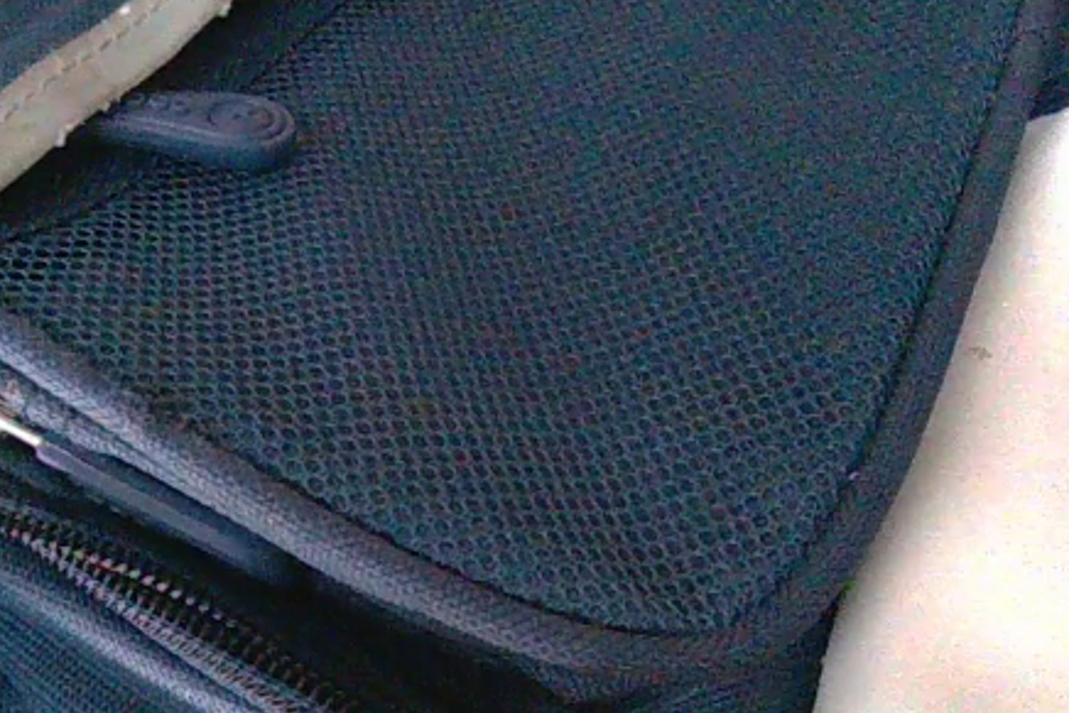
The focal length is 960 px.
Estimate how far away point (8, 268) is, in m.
0.096
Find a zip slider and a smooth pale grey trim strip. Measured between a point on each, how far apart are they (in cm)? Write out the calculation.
Zip slider: at (236, 131), depth: about 10.8 cm
Smooth pale grey trim strip: at (123, 50), depth: about 11.1 cm
Gap across the image: about 1.7 cm
Depth gap = 11.1 - 10.8 = 0.3 cm
Distance = sqrt(gap across the image^2 + depth gap^2) = sqrt(1.7^2 + 0.3^2) = 1.7 cm
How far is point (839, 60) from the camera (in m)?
0.135
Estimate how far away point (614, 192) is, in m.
0.118
